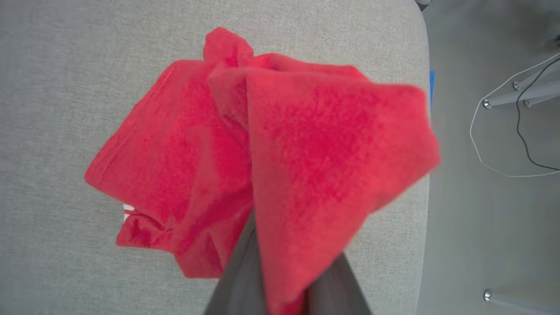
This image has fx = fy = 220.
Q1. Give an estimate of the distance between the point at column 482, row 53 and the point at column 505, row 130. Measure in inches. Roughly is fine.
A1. 15 inches

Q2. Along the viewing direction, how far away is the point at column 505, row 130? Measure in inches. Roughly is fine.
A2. 36 inches

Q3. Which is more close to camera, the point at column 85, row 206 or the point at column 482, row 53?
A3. The point at column 85, row 206

